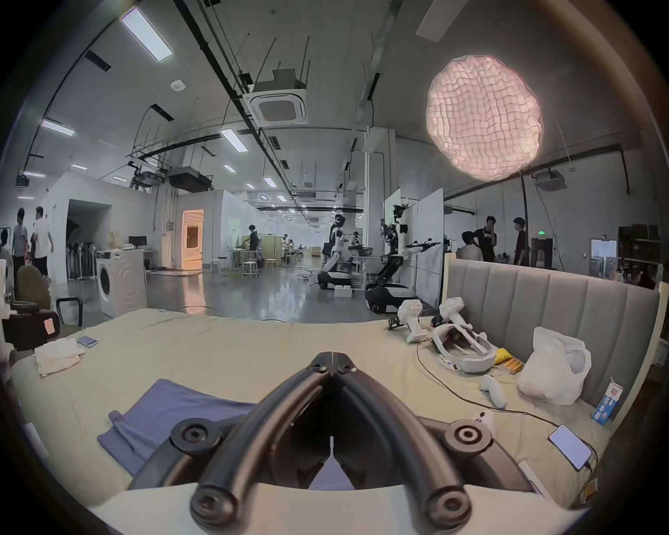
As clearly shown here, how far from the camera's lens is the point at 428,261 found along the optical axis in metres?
2.90

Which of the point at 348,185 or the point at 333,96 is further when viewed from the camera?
the point at 348,185

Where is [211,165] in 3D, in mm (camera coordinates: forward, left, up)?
(5526, 4365, 3642)

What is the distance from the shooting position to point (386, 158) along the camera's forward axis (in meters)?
5.52

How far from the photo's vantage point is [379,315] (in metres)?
2.56

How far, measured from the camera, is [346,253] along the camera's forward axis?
413.1cm

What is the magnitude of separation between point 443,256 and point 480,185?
565.4cm

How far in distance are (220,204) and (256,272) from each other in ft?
9.67

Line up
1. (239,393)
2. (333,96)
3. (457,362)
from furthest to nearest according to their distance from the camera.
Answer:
(333,96) > (457,362) > (239,393)

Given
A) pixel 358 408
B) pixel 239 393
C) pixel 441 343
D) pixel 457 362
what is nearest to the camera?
pixel 358 408

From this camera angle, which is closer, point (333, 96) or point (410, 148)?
point (333, 96)

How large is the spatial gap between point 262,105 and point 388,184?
14.237ft

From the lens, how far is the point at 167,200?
5.12 metres

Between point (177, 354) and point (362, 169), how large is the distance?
7.13m

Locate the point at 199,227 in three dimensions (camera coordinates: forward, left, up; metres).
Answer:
(6.141, 5.012, 1.482)

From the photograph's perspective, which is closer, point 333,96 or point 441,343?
point 441,343

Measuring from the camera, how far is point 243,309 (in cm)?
263.3

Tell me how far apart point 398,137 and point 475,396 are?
7081mm

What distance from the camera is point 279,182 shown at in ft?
22.79

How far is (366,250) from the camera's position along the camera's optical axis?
157.41 inches

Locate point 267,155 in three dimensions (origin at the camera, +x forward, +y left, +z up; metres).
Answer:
(4.784, 1.883, 3.169)

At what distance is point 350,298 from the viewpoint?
135.66 inches

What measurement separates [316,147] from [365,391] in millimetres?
7654
